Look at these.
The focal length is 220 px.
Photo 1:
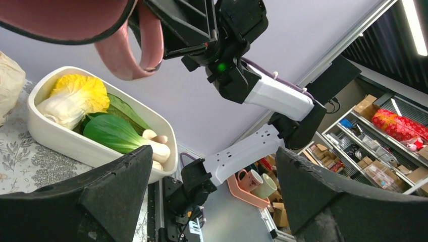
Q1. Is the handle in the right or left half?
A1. left

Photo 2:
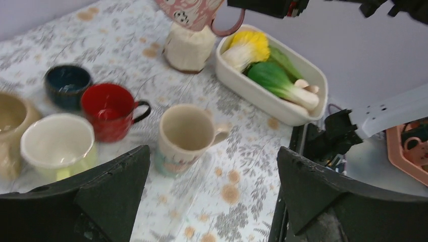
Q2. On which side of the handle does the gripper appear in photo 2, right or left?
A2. right

